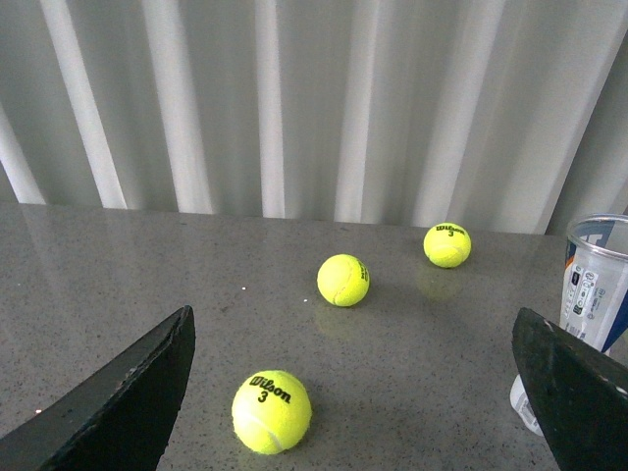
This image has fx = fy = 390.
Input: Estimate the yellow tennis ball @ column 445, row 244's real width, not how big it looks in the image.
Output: 6.7 cm
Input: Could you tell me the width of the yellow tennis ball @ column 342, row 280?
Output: 6.8 cm
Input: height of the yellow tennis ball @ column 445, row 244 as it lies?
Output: 6.2 cm
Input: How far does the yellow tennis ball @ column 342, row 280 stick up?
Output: 6.1 cm
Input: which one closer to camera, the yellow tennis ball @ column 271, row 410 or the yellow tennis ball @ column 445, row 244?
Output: the yellow tennis ball @ column 271, row 410
